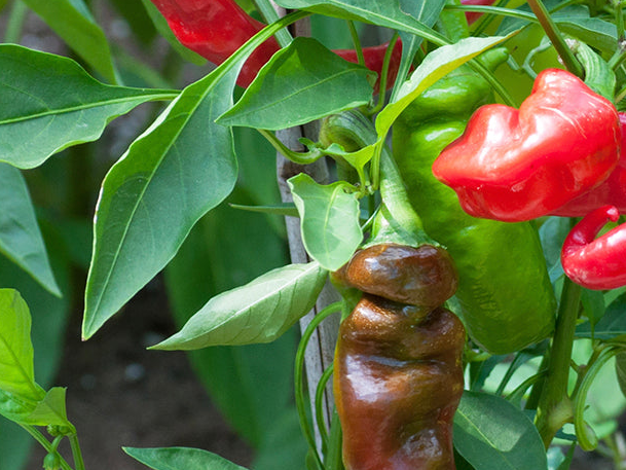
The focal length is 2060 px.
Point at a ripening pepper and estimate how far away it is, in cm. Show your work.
Position in the image: (472, 242)
Opposite edges: (420, 96), (523, 346)
Size in pixels = √((523 − 420)² + (346 − 96)²) = 270 px
True size ≈ 9.1 cm
Depth = focal length × true size / size in pixels = 2060 × 9.1 / 270 = 69.4 cm
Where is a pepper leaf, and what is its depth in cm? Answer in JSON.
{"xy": [13, 108], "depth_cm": 69.7}
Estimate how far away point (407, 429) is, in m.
0.680
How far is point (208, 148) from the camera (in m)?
0.689
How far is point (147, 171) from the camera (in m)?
0.680
